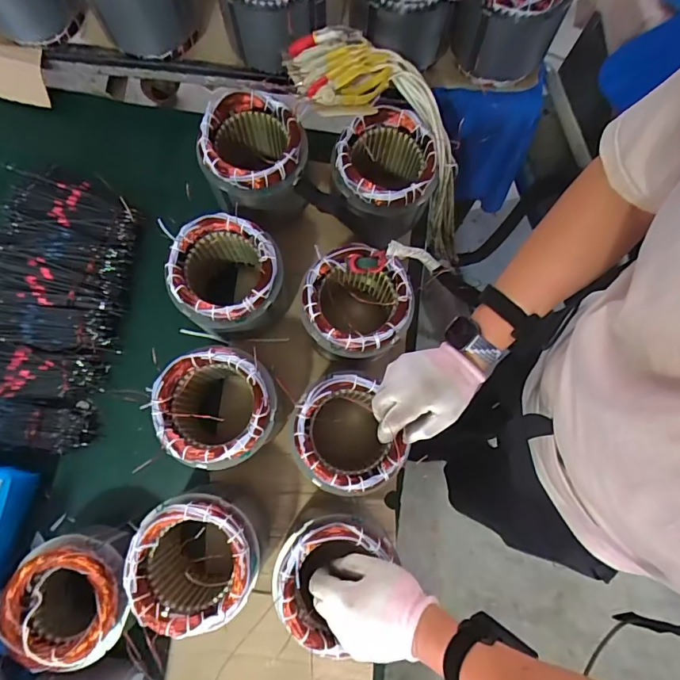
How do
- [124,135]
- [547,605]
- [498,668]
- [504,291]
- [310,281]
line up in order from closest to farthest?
[498,668] → [504,291] → [310,281] → [124,135] → [547,605]

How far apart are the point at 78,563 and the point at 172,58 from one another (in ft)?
2.494

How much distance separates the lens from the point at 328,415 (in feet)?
2.323

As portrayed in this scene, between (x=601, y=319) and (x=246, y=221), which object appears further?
(x=246, y=221)

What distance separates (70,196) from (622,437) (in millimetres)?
832

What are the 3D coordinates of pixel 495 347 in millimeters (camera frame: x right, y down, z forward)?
(180, 9, 526)

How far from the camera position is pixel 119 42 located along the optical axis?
2.395ft

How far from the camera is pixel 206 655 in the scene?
638 millimetres

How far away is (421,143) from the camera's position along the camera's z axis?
2.160 feet

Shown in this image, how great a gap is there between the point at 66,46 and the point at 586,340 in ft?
3.037

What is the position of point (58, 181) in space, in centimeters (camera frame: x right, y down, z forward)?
(-46.2, -25.9, 74.4)

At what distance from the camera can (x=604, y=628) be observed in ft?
4.268

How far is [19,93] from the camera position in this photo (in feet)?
2.610

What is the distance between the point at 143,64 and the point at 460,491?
970mm

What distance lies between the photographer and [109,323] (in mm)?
715

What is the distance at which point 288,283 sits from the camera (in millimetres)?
745

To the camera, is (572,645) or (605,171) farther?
(572,645)

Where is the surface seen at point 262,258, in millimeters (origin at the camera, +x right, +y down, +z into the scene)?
(-99, -104, 582)

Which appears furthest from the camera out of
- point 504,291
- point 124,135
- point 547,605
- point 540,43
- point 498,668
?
point 547,605

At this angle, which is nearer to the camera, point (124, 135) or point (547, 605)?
point (124, 135)

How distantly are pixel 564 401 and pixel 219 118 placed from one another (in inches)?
22.58

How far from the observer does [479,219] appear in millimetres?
1496

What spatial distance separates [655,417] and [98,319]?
2.354ft
